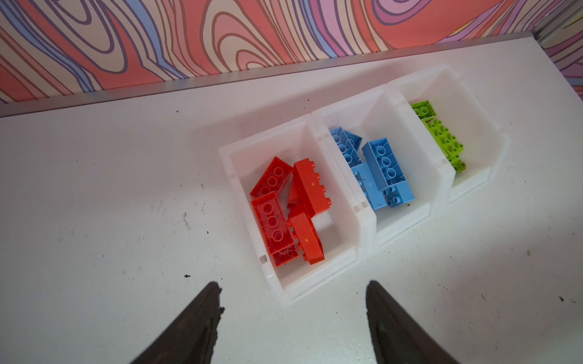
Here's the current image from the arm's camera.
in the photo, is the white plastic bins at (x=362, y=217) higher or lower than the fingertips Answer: higher
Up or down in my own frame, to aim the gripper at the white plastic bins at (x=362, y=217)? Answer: down
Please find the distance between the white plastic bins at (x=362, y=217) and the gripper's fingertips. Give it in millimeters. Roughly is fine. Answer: 152
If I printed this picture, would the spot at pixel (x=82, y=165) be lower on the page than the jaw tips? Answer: no
